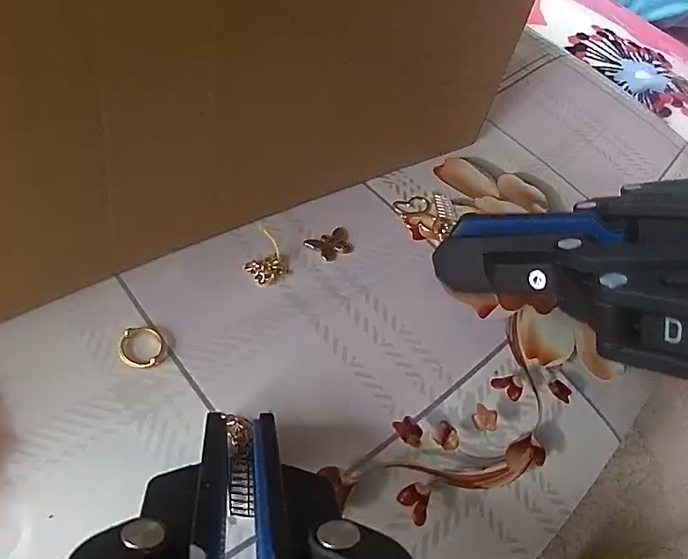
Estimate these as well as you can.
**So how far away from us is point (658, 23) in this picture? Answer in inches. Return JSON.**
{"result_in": 23.5}

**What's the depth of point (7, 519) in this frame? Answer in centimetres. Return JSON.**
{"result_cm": 9.8}

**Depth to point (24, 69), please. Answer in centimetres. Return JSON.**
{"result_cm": 8.4}

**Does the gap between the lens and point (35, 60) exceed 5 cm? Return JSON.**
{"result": true}

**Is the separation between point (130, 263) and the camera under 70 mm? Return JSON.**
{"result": false}

